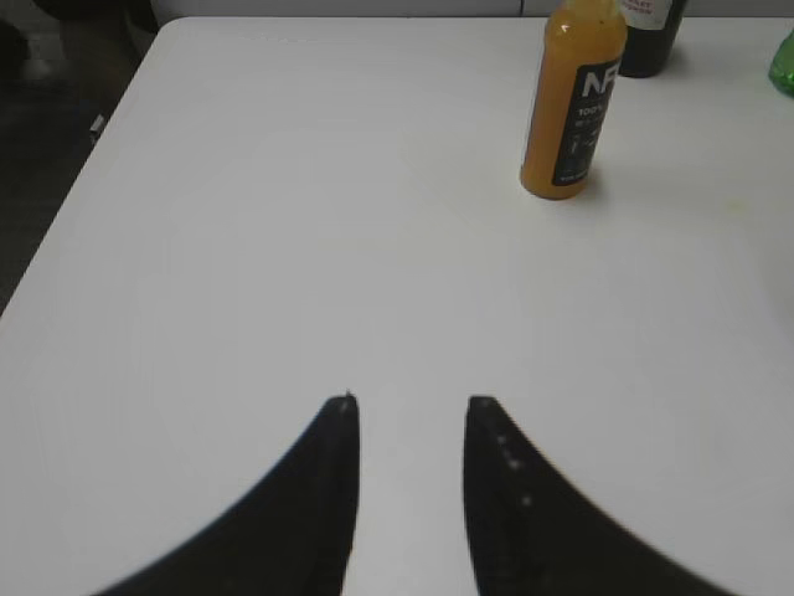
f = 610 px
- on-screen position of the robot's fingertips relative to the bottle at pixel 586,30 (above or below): below
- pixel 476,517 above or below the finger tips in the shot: below
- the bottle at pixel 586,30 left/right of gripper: right
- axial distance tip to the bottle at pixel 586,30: 25.9 centimeters
